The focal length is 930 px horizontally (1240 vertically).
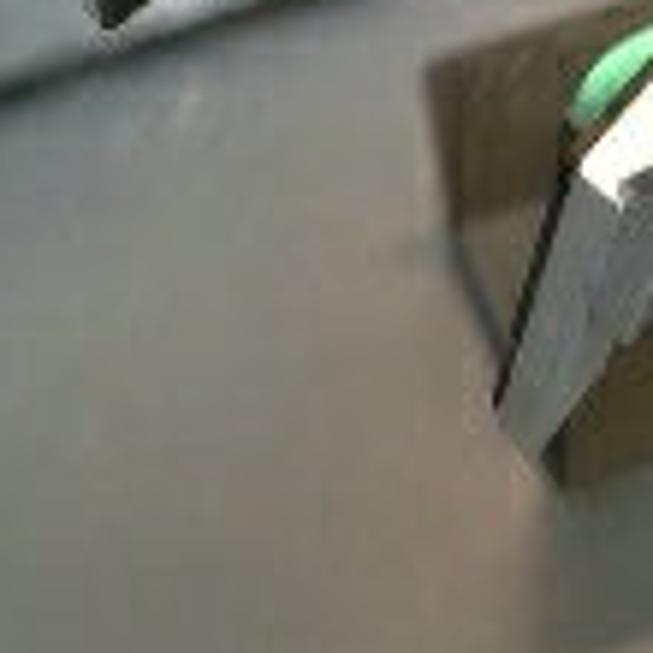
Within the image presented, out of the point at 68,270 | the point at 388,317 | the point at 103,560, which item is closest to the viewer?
the point at 103,560

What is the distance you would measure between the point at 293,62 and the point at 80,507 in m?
0.181

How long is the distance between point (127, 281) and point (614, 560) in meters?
0.164

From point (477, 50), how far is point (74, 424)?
0.146 m

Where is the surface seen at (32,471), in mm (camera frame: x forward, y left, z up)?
(255, 82, -31)

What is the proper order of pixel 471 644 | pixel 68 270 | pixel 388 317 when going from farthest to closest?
pixel 68 270, pixel 388 317, pixel 471 644

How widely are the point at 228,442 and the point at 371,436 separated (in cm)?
3.9

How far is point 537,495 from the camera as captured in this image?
0.230 m

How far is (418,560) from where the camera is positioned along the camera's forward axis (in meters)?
0.222

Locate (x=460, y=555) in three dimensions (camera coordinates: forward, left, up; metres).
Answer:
(0.222, -0.031, -0.040)

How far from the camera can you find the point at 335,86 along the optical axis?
1.178 ft

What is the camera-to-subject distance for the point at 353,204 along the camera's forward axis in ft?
1.020

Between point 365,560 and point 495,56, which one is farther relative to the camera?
point 495,56

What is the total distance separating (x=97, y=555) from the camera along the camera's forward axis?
23.4 cm

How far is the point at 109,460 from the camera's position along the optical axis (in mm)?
255

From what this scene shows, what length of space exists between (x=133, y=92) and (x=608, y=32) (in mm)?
187

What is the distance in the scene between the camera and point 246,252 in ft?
0.993

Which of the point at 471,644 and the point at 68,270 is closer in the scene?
the point at 471,644

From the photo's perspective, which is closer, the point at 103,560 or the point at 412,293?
the point at 103,560

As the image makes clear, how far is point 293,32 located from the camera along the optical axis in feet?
1.277

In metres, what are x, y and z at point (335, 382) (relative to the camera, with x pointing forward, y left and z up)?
(0.261, -0.002, -0.012)

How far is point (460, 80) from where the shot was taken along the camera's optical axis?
28.4cm

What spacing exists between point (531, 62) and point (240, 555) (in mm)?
143
